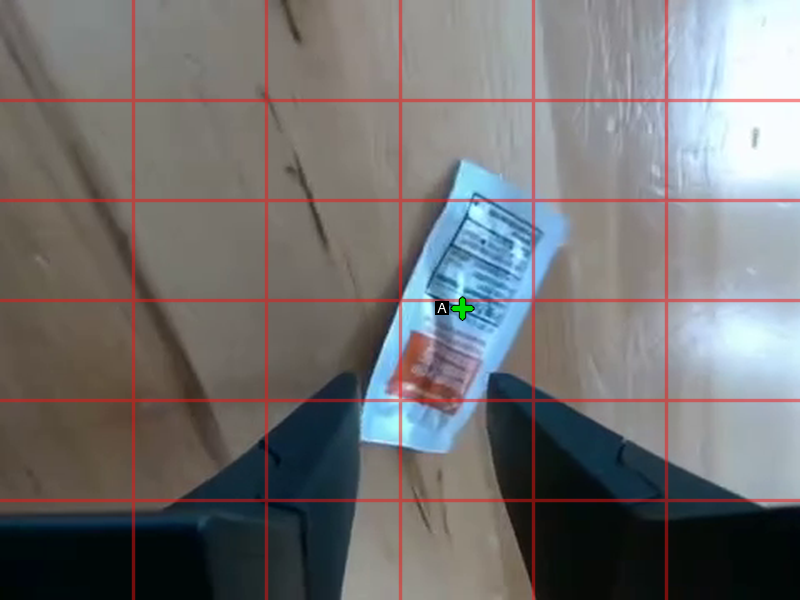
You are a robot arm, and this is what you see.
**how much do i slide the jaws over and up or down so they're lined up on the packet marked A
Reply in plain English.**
0.8 centimetres to the right and 1.1 centimetres up in the end effector's frame.

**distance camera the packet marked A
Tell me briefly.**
Roughly 12.2 centimetres.

